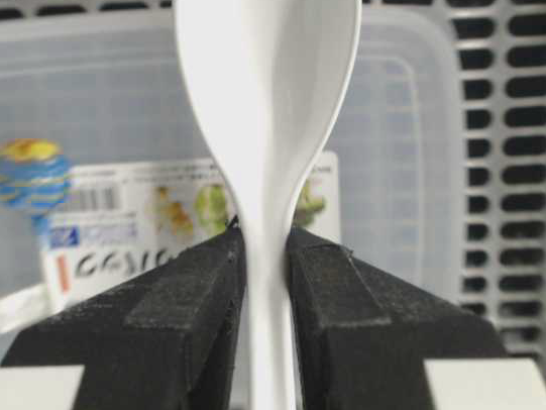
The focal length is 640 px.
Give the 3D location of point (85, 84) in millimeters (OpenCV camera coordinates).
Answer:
(-69, -44, 238)

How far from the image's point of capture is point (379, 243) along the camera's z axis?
25.3cm

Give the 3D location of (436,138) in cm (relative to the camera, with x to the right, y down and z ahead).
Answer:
(6.2, -2.5, 24.4)

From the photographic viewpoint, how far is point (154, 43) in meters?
0.23

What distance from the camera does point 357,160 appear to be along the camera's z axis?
0.24 metres

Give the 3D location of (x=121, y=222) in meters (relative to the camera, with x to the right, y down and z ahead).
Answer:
(-0.058, 0.007, 0.248)

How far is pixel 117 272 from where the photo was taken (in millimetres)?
252

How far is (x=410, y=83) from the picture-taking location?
0.24m

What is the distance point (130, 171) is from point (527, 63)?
20.5cm

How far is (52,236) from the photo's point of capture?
0.25m

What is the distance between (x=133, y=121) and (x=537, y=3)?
0.21 meters

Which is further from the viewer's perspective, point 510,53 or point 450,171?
point 510,53

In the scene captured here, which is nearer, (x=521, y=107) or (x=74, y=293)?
(x=74, y=293)

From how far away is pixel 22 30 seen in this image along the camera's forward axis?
0.23 m

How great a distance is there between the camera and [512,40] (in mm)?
313

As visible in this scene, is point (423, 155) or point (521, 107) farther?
point (521, 107)

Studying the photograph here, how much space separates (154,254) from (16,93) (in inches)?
3.10

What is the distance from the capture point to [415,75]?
0.24m

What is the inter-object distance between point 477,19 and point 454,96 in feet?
0.32

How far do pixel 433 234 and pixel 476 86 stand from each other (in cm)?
10.7

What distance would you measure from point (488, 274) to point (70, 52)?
233 millimetres
